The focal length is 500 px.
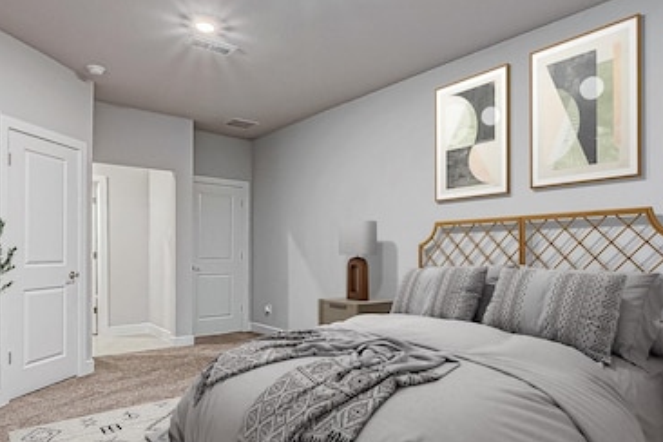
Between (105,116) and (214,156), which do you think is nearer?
(105,116)

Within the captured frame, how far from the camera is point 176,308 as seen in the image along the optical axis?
5880 millimetres

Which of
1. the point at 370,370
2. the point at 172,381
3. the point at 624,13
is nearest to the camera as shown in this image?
the point at 370,370

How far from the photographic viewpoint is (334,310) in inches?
177

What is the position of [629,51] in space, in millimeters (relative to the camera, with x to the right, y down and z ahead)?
(1746, -984, 2854)

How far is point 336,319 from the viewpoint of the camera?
14.7 feet

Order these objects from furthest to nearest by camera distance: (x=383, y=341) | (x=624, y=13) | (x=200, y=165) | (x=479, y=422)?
(x=200, y=165), (x=624, y=13), (x=383, y=341), (x=479, y=422)

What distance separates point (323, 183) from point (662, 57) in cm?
342

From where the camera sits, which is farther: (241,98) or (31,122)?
(241,98)

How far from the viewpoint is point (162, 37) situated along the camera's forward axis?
3784mm

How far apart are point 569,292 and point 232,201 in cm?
495

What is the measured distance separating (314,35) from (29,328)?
308 centimetres

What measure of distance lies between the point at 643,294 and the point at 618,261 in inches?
20.6

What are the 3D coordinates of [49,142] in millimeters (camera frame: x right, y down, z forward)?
(-2208, -610, 4244)

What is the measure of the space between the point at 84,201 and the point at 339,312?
8.00ft

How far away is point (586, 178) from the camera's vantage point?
3.04 m

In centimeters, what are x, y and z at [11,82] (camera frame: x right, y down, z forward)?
(-225, -97, 387)

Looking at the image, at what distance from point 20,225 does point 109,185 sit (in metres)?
2.93

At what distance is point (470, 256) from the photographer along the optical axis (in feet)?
12.4

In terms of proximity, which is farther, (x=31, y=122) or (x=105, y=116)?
(x=105, y=116)

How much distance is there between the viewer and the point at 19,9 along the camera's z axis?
11.4 feet

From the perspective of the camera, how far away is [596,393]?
1.82 meters

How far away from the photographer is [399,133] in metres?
4.55
